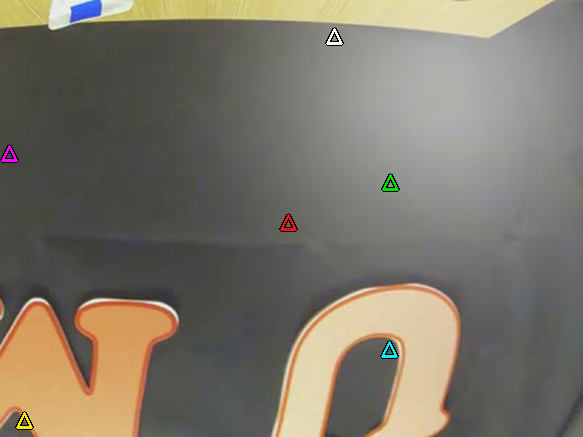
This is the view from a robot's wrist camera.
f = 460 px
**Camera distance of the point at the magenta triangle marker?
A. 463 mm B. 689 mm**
A. 463 mm

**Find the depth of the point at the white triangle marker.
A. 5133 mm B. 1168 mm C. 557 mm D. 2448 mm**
C. 557 mm

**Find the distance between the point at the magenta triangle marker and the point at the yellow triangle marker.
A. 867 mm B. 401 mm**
B. 401 mm

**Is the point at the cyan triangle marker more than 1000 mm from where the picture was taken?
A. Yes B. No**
B. No

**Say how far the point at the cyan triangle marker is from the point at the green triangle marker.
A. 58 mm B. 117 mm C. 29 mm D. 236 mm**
D. 236 mm

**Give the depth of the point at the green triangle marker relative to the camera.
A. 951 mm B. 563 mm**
B. 563 mm

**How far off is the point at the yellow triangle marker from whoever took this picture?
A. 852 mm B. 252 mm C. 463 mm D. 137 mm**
C. 463 mm

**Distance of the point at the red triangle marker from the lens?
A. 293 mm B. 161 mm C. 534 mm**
C. 534 mm

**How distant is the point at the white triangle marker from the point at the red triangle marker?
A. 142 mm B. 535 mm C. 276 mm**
C. 276 mm

